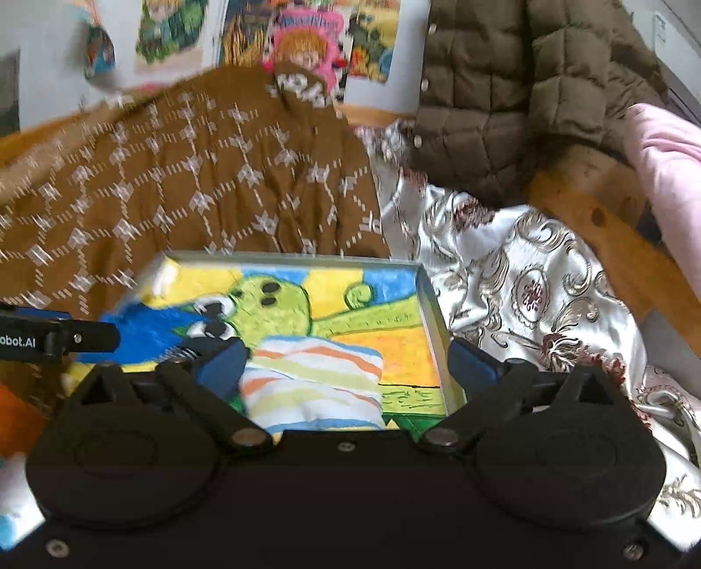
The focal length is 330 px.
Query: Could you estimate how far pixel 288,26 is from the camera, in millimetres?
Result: 716 millimetres
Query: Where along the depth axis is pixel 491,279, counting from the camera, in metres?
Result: 0.369 metres
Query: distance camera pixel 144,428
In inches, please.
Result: 2.0 inches
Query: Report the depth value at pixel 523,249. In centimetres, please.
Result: 36.2 centimetres
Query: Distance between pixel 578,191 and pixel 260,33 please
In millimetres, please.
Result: 920 millimetres
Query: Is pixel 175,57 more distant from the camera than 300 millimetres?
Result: yes
